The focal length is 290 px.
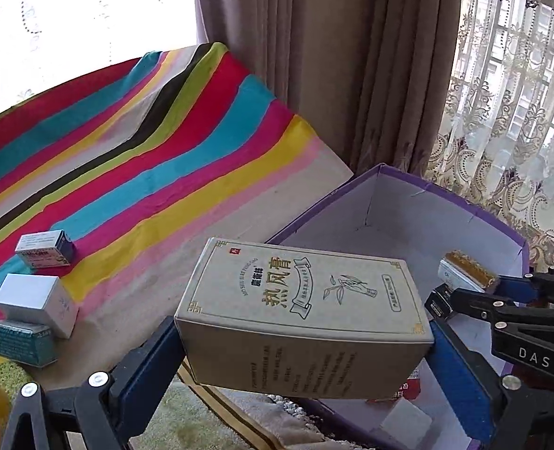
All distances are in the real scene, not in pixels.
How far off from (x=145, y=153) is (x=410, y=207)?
42.5cm

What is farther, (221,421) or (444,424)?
(444,424)

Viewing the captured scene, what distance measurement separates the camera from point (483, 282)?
6.48 inches

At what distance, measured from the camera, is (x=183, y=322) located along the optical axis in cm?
9.1

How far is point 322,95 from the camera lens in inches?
33.12

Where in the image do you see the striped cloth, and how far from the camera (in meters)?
[129, 174], 0.385 meters

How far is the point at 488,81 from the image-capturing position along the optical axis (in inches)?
26.95

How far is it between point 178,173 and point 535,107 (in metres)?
0.989

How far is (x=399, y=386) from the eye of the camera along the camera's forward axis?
0.103m

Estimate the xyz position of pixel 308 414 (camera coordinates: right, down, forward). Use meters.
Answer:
(0.018, 0.123, 0.158)

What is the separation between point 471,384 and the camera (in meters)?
0.061

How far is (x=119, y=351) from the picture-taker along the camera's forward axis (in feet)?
0.612

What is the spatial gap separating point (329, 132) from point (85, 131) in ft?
2.563

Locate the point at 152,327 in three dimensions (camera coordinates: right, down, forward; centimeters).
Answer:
(-10.0, 7.9, 20.5)

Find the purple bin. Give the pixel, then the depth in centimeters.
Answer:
(408, 202), 38.7 centimeters

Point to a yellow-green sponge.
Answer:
(4,379)

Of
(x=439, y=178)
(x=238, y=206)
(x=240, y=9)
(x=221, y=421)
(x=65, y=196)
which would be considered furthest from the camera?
(x=439, y=178)

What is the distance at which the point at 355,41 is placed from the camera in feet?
2.634

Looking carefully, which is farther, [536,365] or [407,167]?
[407,167]

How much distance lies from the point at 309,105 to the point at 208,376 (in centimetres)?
83.9
